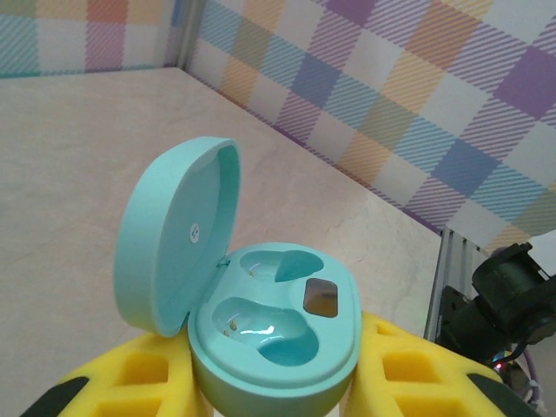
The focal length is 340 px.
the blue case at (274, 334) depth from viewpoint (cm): 8
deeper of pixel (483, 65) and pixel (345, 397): pixel (483, 65)
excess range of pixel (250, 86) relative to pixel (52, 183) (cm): 42
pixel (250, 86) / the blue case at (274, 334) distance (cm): 80
